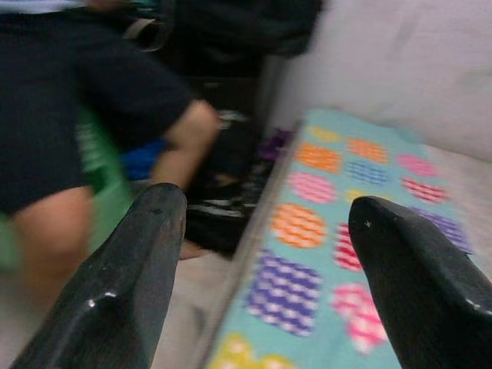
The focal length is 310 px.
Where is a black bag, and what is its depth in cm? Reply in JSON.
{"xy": [277, 27], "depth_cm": 86.2}
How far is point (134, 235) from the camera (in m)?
0.067
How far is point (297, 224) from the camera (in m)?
0.653
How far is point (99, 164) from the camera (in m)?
0.836
